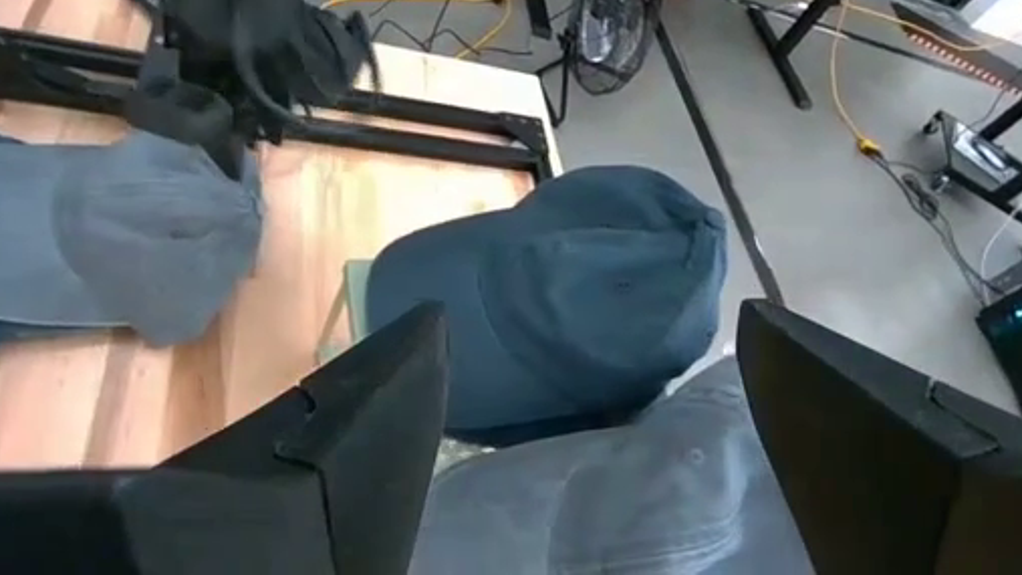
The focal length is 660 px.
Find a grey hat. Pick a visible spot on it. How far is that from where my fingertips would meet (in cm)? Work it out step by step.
Where the fingertips would meet: at (605, 324), depth ~ 10.9 cm
Grey hat: at (75, 235), depth ~ 47.7 cm
Ahead = object depth - fingertip depth = 47.7 - 10.9 = 36.8 cm
Right of the fingertips ~ -35.5 cm
Down from the fingertips ~ -0.3 cm
Straight-line distance = sqrt(ahead**2 + right**2 + down**2) = sqrt(36.8**2 + (-35.5)**2 + (-0.3)**2) = 51.1 cm
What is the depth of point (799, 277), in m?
2.34
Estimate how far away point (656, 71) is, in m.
2.82
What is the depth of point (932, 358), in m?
2.38
